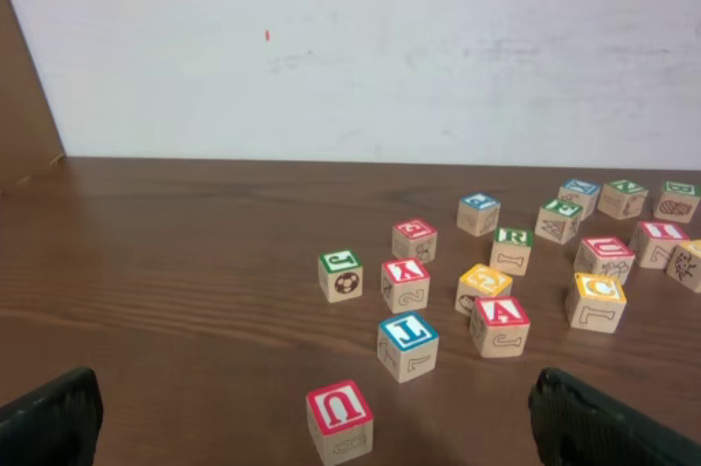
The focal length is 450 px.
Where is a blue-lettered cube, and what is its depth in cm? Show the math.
Position in the image: (578, 192)
Opposite edges: (567, 181), (595, 207)
Size in pixels = √((595 − 567)² + (207 − 181)²) = 38 px
Actual size ≈ 3.8 cm
Depth = focal length × actual size / size in pixels = 450 × 3.8 / 38 = 45.0 cm
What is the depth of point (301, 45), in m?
0.555
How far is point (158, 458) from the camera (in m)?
0.259
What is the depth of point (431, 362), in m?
0.300
